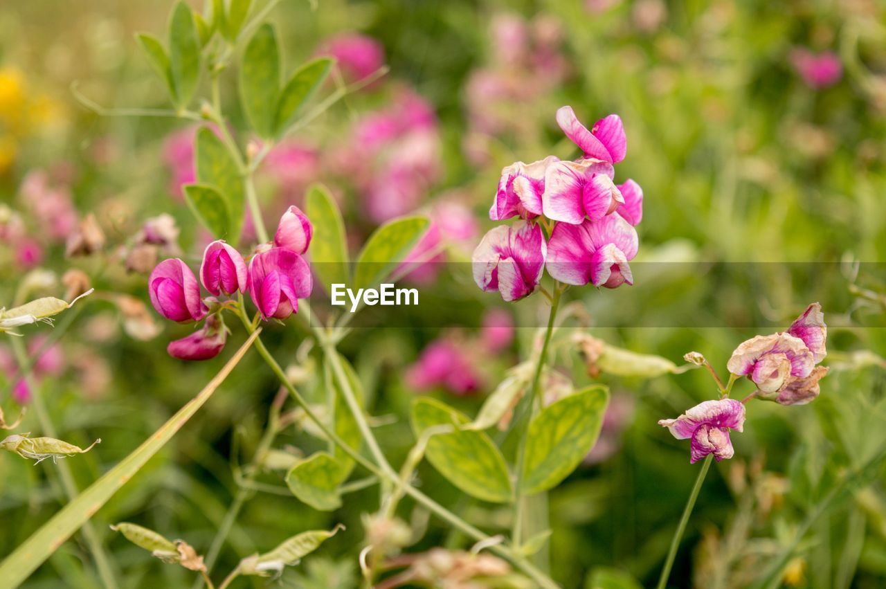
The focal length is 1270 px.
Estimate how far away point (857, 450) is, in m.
0.302
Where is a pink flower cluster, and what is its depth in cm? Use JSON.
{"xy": [572, 214], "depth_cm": 23.7}
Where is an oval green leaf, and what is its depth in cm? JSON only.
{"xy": [260, 79], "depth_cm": 30.6}
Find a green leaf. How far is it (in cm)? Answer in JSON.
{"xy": [221, 177], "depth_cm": 30.1}
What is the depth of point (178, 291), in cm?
24.3
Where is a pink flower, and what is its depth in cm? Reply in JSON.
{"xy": [592, 252], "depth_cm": 23.9}
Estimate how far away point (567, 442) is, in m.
0.273
